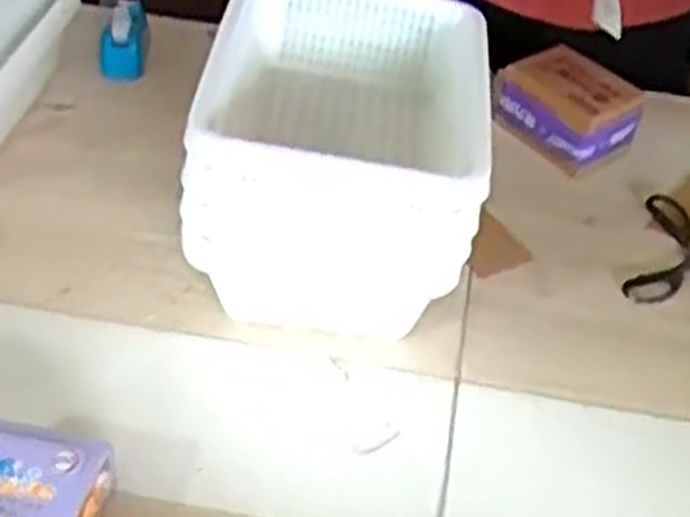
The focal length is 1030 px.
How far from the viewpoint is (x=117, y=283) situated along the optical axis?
1.100 metres

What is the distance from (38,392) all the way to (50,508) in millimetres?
184

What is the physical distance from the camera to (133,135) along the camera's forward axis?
1.282 m

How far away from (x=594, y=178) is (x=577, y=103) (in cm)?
9.6

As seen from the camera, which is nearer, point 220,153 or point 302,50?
point 220,153

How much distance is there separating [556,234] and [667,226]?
0.160 meters

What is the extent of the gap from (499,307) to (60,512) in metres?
0.524

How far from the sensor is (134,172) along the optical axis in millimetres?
1271

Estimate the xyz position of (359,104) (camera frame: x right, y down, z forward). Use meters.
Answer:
(0.016, -0.174, 1.179)

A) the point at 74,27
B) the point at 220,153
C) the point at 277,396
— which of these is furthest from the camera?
the point at 74,27

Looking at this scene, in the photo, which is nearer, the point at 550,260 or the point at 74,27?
the point at 550,260

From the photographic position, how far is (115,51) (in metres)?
1.418

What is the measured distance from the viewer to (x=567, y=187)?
1264 millimetres

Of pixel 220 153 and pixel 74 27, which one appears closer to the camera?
pixel 220 153

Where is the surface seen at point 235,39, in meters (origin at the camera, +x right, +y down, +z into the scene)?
(-0.111, -0.222, 1.060)

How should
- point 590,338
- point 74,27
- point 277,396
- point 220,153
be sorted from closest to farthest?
1. point 220,153
2. point 277,396
3. point 590,338
4. point 74,27

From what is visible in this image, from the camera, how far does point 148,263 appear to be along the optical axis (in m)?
1.126

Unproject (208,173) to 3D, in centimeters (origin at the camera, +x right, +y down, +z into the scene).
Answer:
(-12.0, -7.5, 91.5)

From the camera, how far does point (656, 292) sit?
1162 mm

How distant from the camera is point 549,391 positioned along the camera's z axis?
105.0 centimetres

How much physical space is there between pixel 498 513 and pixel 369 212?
0.293m

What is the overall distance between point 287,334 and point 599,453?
33.2 centimetres

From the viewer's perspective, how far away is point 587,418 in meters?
1.026
